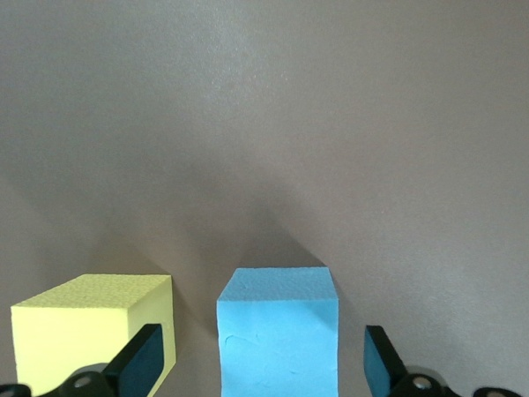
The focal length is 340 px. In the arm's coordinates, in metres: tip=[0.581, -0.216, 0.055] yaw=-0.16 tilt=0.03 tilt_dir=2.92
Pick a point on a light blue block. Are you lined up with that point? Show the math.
Light blue block: at (279, 348)
Spot straight below the gripper: (263, 342)
Offset right in the picture: about 0.008 m
Offset up in the picture: about -0.003 m
Picture right, in the arm's axes = (cos(yaw), sin(yaw)) = (cos(-0.16), sin(-0.16)) = (0.987, -0.159)
Picture up, in the arm's axes = (-sin(yaw), cos(yaw)) = (0.159, 0.987)
Move = offset right * picture right + offset up * picture up = 0.008 * (0.987, -0.159) + (-0.003) * (0.159, 0.987) = (0.007, -0.004) m
Goal = tip + move = (0.581, -0.216) + (0.007, -0.004) = (0.588, -0.220) m
Distance to move = sqrt(0.007^2 + (-0.004)^2) = 0.008 m
Lined up (within 0.02 m)? 0.008 < 0.02, so yes
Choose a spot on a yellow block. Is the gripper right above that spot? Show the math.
Yellow block: at (79, 330)
Spot straight below the gripper: (263, 342)
Offset right in the picture: about -0.091 m
Offset up in the picture: about 0.007 m
Picture right, in the arm's axes = (cos(yaw), sin(yaw)) = (cos(-0.16), sin(-0.16)) = (0.987, -0.159)
Picture up, in the arm's axes = (-sin(yaw), cos(yaw)) = (0.159, 0.987)
Move = offset right * picture right + offset up * picture up = -0.091 * (0.987, -0.159) + 0.007 * (0.159, 0.987) = (-0.089, 0.021) m
Goal = tip + move = (0.581, -0.216) + (-0.089, 0.021) = (0.492, -0.195) m
Distance to move = sqrt((-0.089)^2 + 0.021^2) = 0.091 m
Lined up (within 0.02 m)? 0.091 >= 0.02, so no
